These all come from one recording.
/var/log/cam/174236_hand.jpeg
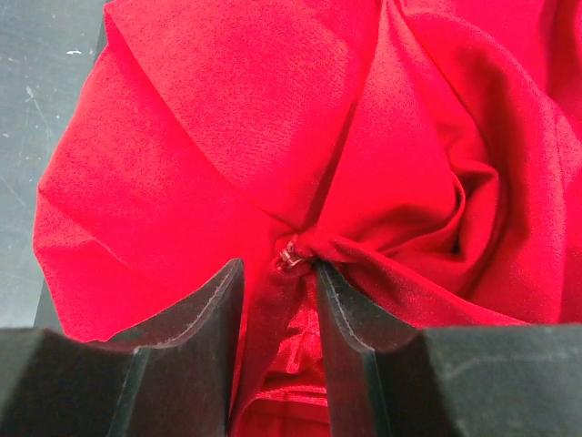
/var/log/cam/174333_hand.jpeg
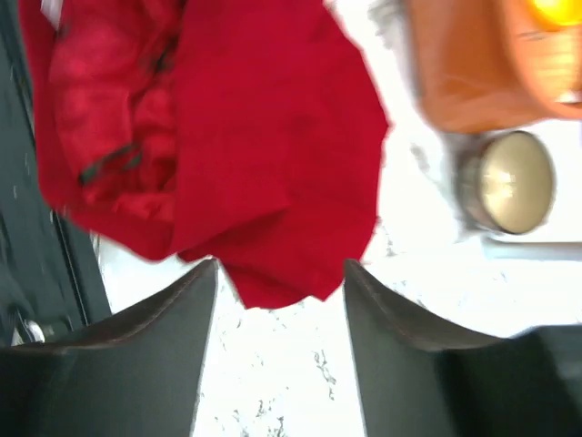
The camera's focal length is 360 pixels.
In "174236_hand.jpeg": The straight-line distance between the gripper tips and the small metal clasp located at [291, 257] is 0.3 inches.
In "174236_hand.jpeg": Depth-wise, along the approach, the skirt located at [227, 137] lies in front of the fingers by 1.7 inches.
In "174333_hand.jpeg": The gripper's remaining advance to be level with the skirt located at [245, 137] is 6.9 inches.
